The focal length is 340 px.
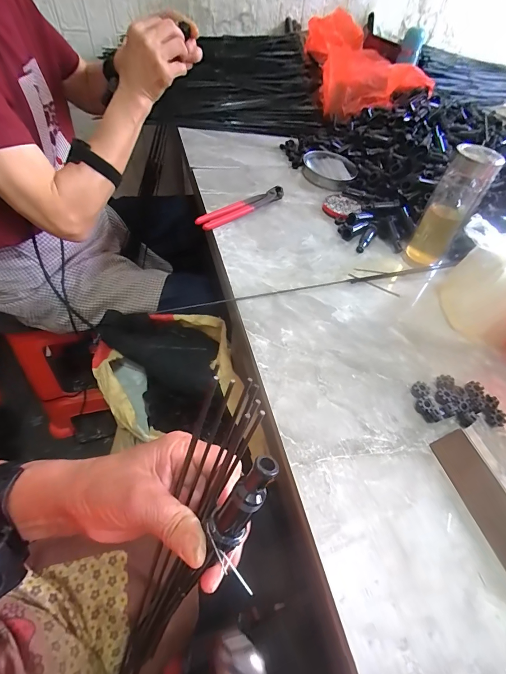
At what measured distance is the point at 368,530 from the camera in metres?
0.306

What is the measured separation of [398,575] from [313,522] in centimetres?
7.8

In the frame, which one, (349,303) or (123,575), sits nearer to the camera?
(123,575)

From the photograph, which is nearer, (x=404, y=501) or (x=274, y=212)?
(x=404, y=501)

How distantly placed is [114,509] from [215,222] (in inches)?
19.21

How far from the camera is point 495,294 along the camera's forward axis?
0.430 m

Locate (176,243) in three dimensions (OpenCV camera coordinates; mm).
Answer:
(-196, -242, 873)

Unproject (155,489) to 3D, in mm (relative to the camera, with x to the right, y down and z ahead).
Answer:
(-66, 103, 229)

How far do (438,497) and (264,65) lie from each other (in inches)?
44.57

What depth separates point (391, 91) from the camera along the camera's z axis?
2.942ft

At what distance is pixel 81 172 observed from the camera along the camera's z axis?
1.674 feet

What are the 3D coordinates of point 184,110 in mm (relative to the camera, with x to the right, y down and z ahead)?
(-176, -583, 872)

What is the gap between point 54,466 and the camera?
0.868 ft

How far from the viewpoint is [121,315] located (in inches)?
26.47

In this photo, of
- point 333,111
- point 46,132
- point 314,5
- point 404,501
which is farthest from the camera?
point 314,5

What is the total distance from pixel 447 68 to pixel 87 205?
146.0 cm

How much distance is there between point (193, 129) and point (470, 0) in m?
1.270

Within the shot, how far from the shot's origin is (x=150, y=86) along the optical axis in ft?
1.676

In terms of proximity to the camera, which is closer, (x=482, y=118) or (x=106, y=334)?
(x=106, y=334)

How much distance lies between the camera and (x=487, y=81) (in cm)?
133.4

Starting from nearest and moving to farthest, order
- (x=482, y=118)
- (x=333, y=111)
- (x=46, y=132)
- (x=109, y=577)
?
(x=109, y=577) → (x=46, y=132) → (x=482, y=118) → (x=333, y=111)

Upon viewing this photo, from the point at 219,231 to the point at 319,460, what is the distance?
414 mm

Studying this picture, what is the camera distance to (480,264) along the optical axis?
46.5 centimetres
